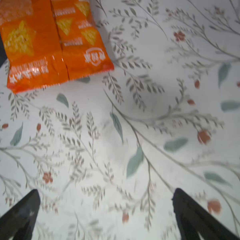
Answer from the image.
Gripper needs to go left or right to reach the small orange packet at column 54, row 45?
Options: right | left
left
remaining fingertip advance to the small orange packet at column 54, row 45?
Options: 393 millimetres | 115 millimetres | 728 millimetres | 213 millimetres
115 millimetres
